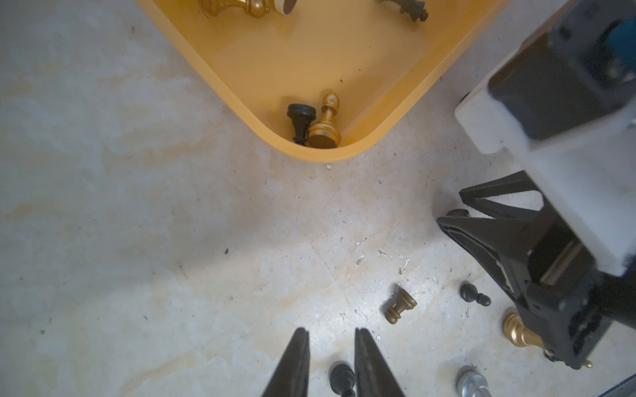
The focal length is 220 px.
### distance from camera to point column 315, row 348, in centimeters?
17.8 centimeters

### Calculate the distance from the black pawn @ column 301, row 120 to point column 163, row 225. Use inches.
4.7 inches

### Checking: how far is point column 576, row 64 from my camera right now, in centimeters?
6.4 centimeters

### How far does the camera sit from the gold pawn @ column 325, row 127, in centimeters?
15.3 centimeters

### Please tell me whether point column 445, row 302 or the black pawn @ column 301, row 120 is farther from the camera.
Point column 445, row 302

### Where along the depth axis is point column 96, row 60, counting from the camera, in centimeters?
14.7 centimeters

